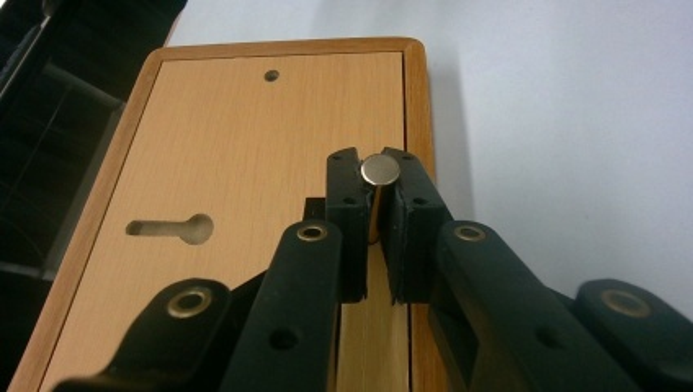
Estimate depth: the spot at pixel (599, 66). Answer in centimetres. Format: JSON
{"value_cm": 11.8}
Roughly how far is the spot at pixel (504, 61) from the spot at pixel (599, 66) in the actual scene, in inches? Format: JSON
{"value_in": 1.3}
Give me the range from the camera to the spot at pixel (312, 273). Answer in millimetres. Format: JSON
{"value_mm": 60}
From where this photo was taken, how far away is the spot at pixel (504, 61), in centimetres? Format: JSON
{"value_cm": 14.1}
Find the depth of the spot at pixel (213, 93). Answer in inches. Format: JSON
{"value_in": 5.5}
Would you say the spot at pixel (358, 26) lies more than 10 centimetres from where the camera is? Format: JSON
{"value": true}
